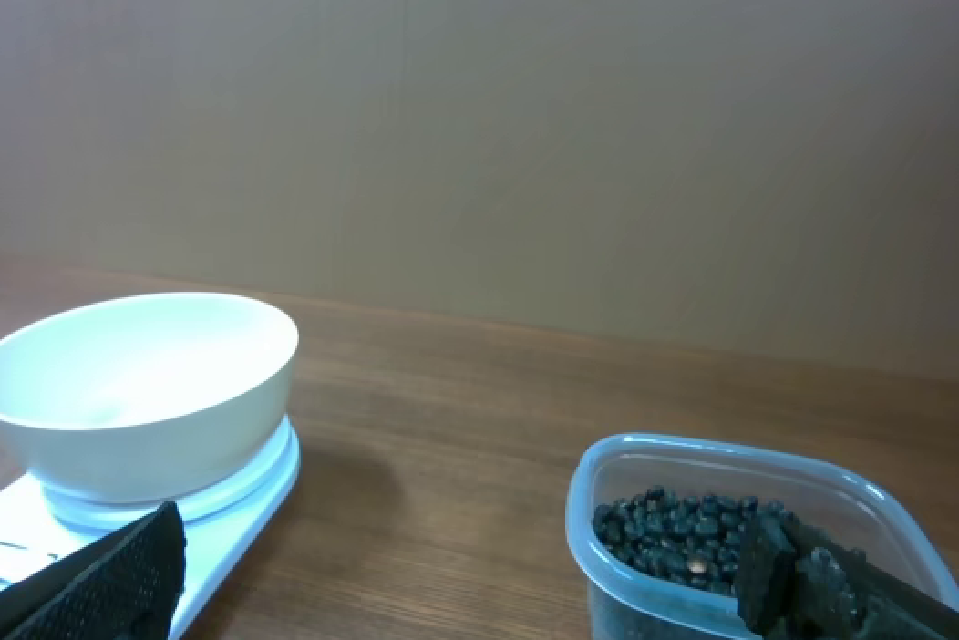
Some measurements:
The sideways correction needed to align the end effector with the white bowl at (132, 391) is 9.0 inches to the left.
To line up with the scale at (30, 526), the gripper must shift left.
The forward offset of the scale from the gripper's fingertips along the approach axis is 6.6 inches.
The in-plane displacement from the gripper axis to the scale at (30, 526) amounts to 9.4 inches to the left and 6.2 inches down.
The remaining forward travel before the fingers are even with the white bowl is 10.5 inches.
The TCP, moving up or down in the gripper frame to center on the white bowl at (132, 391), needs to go 5.2 inches down.
